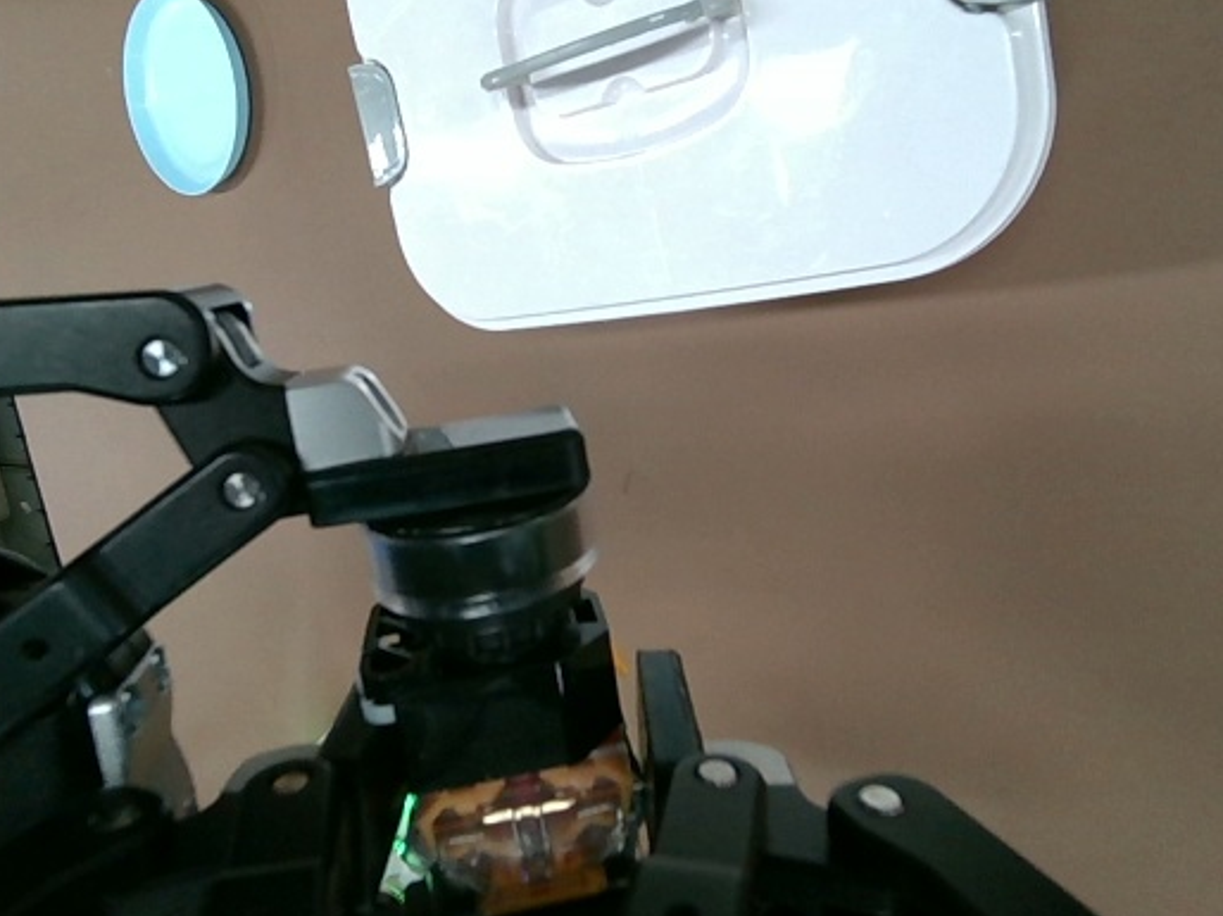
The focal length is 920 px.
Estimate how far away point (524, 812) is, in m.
0.133
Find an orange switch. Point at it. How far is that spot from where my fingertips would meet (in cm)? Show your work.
Where the fingertips would meet: at (523, 698), depth ≈ 16.4 cm
Orange switch: at (522, 829), depth ≈ 13.3 cm
Ahead = object depth - fingertip depth = 13.3 - 16.4 = -3.1 cm
Right of the fingertips ≈ 0.2 cm
Down from the fingertips ≈ 0.8 cm
Distance = √(ahead² + right² + down²) = √((-3.1)² + 0.2² + 0.8²) = 3.2 cm
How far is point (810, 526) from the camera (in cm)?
57.5
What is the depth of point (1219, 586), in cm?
44.5
